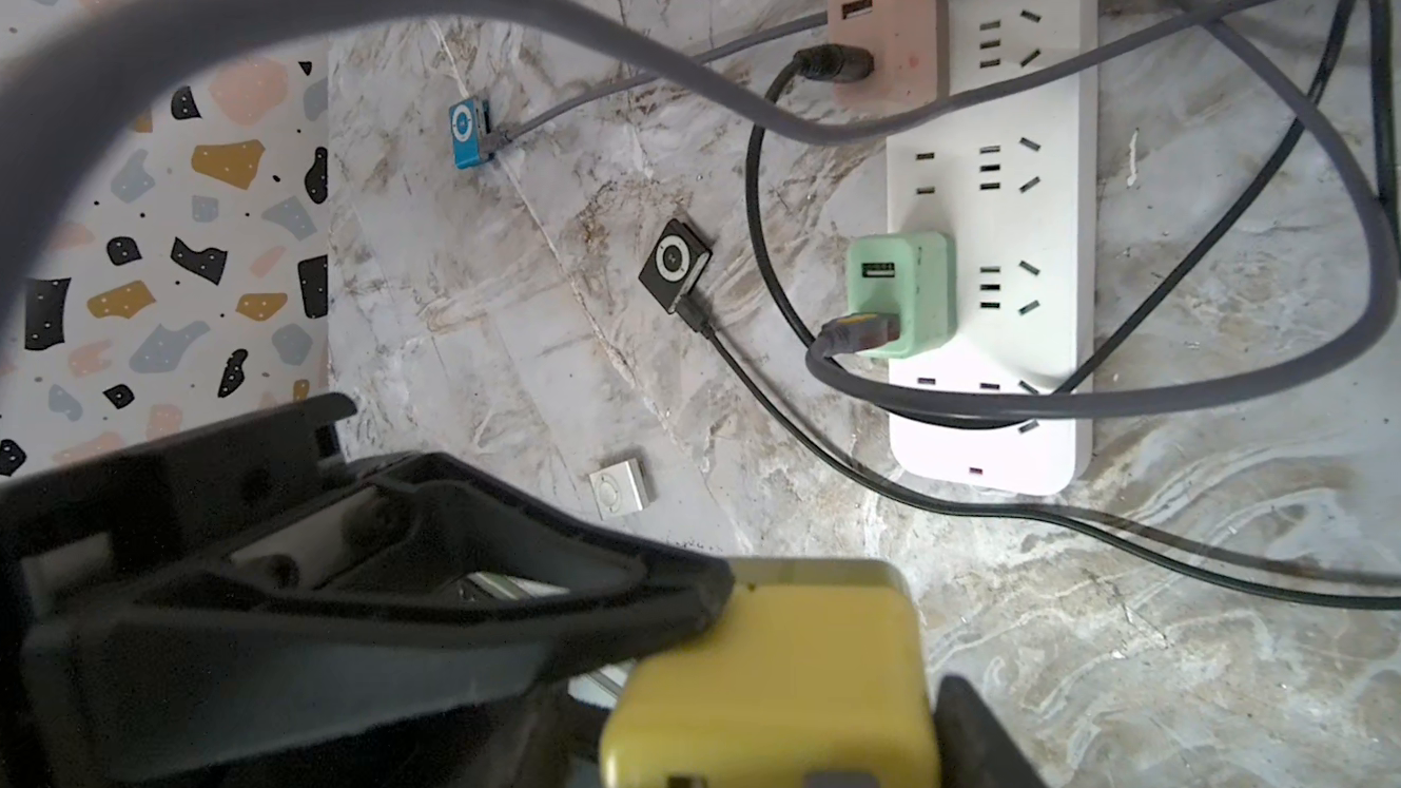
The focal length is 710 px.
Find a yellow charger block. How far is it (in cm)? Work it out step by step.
Location: (792, 694)
Opposite edges: (601, 750), (935, 746)
Size in the image = sqrt((935 - 601)^2 + (750 - 746)^2) = 334 px
Physical size: about 4.1 cm
Depth = focal length * physical size / size in the image = 710 * 4.1 / 334 = 8.7 cm
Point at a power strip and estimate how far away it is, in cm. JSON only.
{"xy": [995, 171], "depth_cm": 26.4}
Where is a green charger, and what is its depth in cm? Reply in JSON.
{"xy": [897, 268], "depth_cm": 24.4}
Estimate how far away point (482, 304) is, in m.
0.502
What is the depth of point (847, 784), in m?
0.082
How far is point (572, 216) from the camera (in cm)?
44.0
